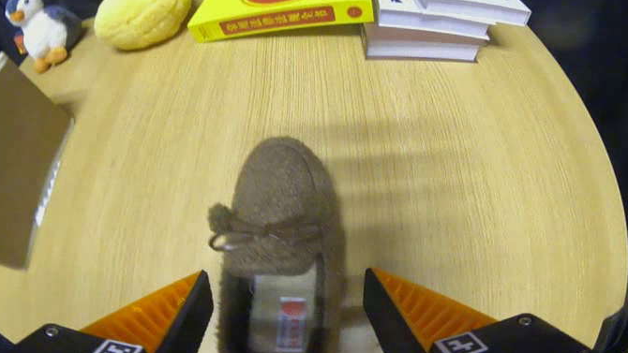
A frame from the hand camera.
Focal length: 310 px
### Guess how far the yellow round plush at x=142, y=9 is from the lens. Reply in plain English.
32.4 cm or so.

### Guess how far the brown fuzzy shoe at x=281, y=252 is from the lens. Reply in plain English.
18.9 cm or so.

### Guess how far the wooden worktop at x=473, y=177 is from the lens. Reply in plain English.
26.7 cm or so.

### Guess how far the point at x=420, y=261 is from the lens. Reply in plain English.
24.2 cm or so.

